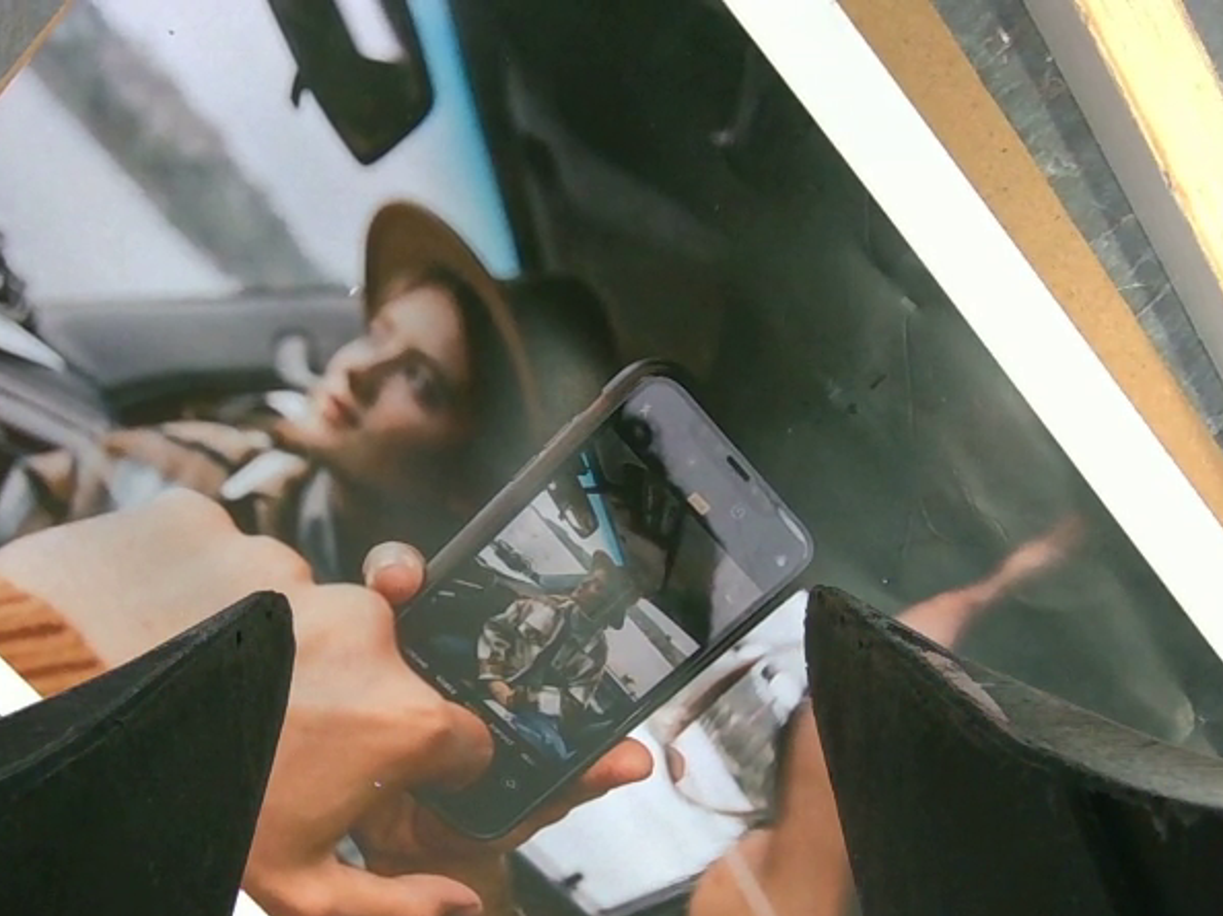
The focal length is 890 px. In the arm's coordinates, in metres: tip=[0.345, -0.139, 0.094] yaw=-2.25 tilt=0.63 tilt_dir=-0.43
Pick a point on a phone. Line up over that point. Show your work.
Phone: pixel (635, 550)
Going straight down, the gripper lands at: (601, 485)
Gap right in the picture ≈ 0.010 m
Gap up in the picture ≈ -0.017 m
Picture right, in the arm's axes = (cos(yaw), sin(yaw)) = (cos(-2.25), sin(-2.25)) = (-0.628, -0.778)
Picture up, in the arm's axes = (-sin(yaw), cos(yaw)) = (0.778, -0.628)
Move = gap right × picture right + gap up × picture up = 0.010 × (-0.628, -0.778) + (-0.017) × (0.778, -0.628) = (-0.020, 0.003) m
Goal = tip + move = (0.345, -0.139) + (-0.020, 0.003) = (0.325, -0.136) m
Length of the move = √((-0.020)² + 0.003²) = 0.02022 m
Already lined up (within 0.02 m)? 0.02022 ≥ 0.02, so no
